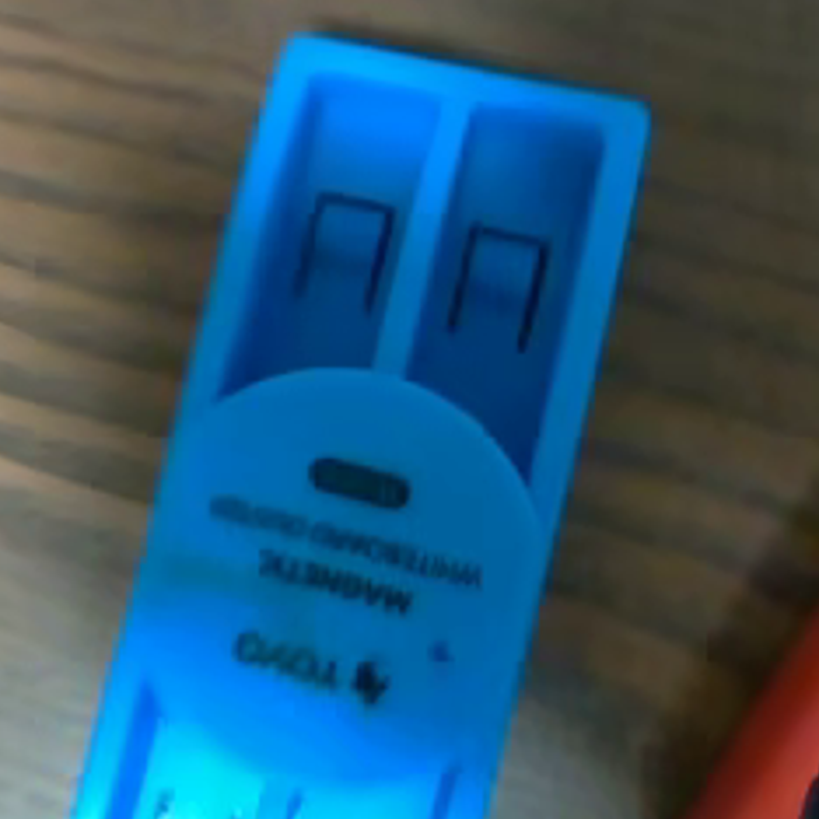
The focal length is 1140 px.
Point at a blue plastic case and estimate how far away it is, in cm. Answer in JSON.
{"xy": [341, 582], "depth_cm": 14.3}
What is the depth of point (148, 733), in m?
0.154
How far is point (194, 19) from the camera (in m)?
0.183
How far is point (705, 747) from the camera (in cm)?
16.1
